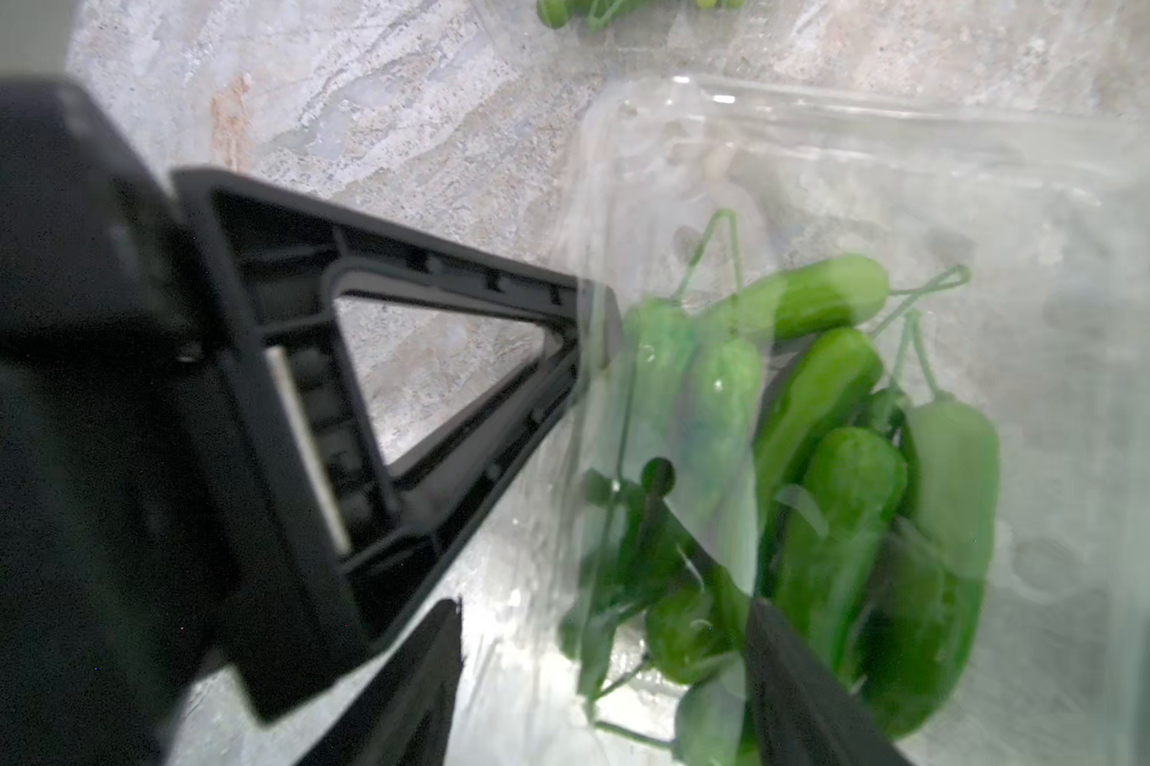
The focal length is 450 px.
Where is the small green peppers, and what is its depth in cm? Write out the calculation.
Pixel: (828, 494)
Opposite edges: (782, 535), (875, 560)
Size in the image = √((875 - 782)² + (560 - 535)²) = 96 px
True size ≈ 2.4 cm
Distance from the camera = focal length × true size / size in the image = 450 × 2.4 / 96 = 11.2 cm
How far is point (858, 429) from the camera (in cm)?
12.2
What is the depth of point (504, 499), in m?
0.158
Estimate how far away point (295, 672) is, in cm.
5.5
